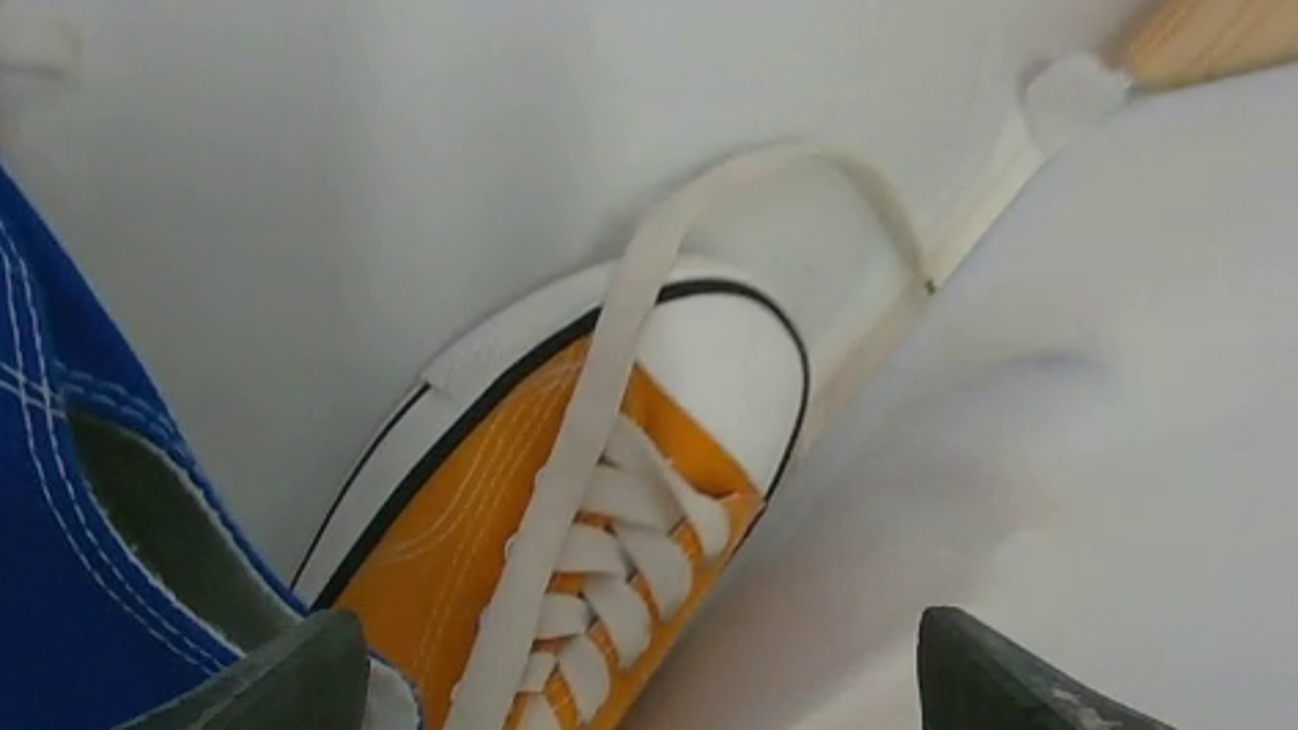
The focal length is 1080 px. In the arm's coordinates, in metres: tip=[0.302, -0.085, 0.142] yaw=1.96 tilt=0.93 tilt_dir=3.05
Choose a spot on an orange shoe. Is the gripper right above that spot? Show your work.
Orange shoe: pixel (531, 533)
Spot straight below the gripper: (389, 543)
Error right in the image ≈ 0.026 m
Error up in the image ≈ 0.002 m
Image right, in the arm's axes = (cos(yaw), sin(yaw)) = (cos(1.96), sin(1.96)) = (-0.379, 0.925)
Image up, in the arm's axes = (-sin(yaw), cos(yaw)) = (-0.925, -0.379)
Move = error right × image right + error up × image up = 0.026 × (-0.379, 0.925) + 0.002 × (-0.925, -0.379) = (-0.012, 0.023) m
New position = tip + move = (0.302, -0.085) + (-0.012, 0.023) = (0.290, -0.062) m
Length of the move = √((-0.012)² + 0.023²) = 0.026 m
Lined up (within 0.02 m)? 0.026 ≥ 0.02, so no
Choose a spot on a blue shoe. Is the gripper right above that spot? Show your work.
Blue shoe: pixel (6, 563)
Spot straight below the gripper: (389, 543)
Error right in the image ≈ -0.075 m
Error up in the image ≈ 0.010 m
Image right, in the arm's axes = (cos(yaw), sin(yaw)) = (cos(1.96), sin(1.96)) = (-0.379, 0.925)
Image up, in the arm's axes = (-sin(yaw), cos(yaw)) = (-0.925, -0.379)
Move = error right × image right + error up × image up = -0.075 × (-0.379, 0.925) + 0.010 × (-0.925, -0.379) = (0.019, -0.073) m
New position = tip + move = (0.302, -0.085) + (0.019, -0.073) = (0.321, -0.158) m
Length of the move = √(0.019² + (-0.073)²) = 0.075 m
Lined up (within 0.02 m)? 0.075 ≥ 0.02, so no
